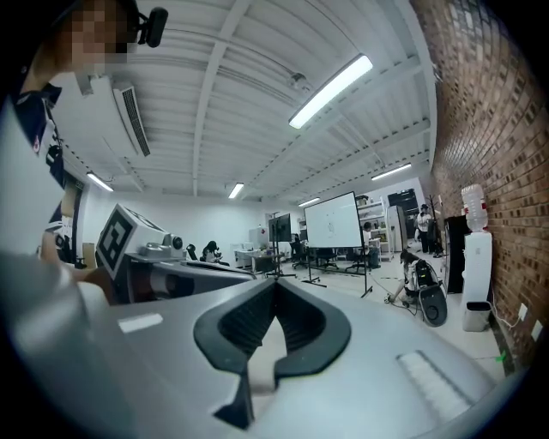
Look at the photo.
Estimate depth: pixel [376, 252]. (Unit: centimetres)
284.9 cm.
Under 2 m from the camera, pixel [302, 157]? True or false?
False.
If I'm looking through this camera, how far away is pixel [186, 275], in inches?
4.2 in.
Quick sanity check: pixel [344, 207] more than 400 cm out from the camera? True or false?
False.
